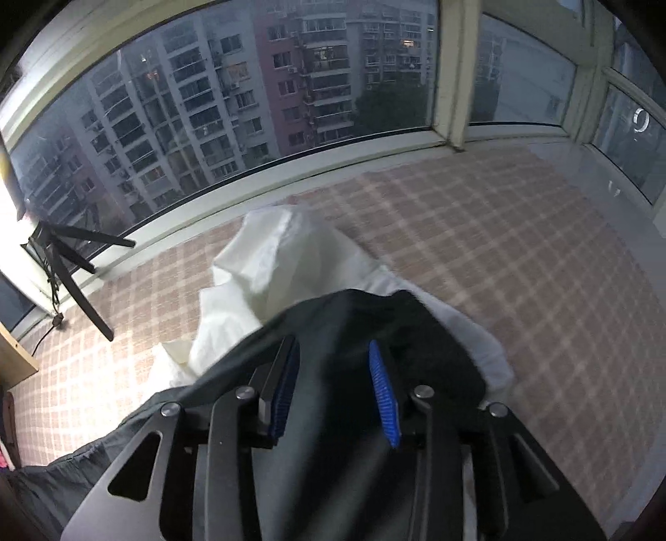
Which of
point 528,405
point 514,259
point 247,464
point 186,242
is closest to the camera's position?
point 247,464

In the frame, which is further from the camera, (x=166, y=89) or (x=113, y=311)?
(x=113, y=311)

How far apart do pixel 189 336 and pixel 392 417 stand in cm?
25.4

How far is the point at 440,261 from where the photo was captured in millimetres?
266

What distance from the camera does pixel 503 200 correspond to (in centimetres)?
31.9

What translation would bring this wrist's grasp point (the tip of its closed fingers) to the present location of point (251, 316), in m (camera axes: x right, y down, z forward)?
(-0.064, -0.007, 0.061)

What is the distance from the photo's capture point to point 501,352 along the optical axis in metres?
0.196

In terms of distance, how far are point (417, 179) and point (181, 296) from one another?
0.366 m

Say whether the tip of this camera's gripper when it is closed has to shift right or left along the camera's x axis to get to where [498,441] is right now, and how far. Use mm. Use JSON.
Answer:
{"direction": "right", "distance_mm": 44}

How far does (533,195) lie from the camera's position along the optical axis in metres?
0.325

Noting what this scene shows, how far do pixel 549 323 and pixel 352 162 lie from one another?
358 mm

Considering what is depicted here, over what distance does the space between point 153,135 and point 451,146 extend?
1.650ft

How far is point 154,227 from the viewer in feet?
1.084

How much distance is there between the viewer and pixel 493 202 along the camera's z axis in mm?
316

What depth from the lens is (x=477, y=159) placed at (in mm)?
386

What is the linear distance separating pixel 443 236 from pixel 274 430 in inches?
11.21

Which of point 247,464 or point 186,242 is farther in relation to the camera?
point 186,242

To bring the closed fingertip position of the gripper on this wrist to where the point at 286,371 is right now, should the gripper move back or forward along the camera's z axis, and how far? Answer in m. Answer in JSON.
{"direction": "back", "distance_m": 0.039}

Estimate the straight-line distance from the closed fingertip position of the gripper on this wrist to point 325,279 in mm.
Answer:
126

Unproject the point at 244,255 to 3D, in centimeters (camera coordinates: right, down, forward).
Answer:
(-8.2, -2.1, 22.6)

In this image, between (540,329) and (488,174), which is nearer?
(540,329)

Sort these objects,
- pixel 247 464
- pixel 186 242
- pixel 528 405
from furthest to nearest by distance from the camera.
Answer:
pixel 186 242, pixel 528 405, pixel 247 464

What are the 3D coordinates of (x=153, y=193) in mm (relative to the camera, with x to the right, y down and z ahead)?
(-277, -131, 308)

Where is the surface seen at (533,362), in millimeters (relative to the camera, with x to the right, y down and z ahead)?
(200, 84, 189)

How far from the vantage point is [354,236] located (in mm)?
296

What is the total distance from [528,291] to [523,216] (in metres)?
0.138

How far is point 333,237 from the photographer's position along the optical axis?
10.23 inches
